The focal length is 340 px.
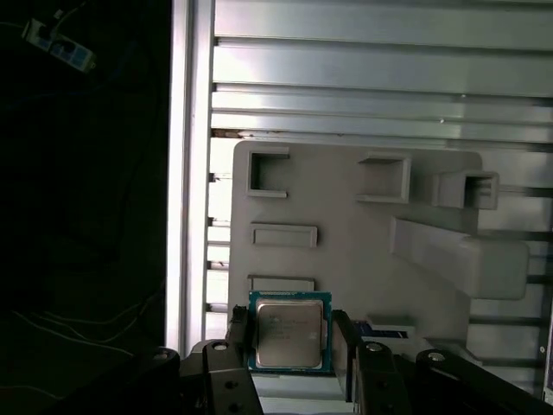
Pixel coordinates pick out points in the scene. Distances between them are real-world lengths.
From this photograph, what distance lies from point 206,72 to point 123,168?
0.96m

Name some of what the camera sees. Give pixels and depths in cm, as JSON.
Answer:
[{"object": "grey fixture tray", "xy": [346, 251], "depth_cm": 30.4}, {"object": "cpu", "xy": [289, 330], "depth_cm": 15.4}]

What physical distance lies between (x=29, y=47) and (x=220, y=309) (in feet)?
4.16

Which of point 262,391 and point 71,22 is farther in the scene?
point 71,22

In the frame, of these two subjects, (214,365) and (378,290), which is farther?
(378,290)

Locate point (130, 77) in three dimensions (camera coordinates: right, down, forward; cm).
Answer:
(-47.5, -45.2, 112.3)

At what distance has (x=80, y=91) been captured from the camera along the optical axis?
1125 mm

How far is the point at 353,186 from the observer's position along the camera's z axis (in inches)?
11.81

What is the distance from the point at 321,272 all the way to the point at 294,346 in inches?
6.10

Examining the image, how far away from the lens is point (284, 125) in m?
0.31

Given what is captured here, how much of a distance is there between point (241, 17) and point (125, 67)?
0.99 meters

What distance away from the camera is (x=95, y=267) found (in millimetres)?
1180

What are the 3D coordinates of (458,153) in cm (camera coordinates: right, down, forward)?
(16.1, -5.3, 29.7)

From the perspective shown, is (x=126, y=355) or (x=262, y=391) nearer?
(x=262, y=391)

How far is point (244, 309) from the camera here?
0.15 m

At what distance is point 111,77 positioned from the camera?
1122mm

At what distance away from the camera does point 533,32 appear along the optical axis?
0.965ft

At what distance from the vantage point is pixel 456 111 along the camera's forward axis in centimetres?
30.1
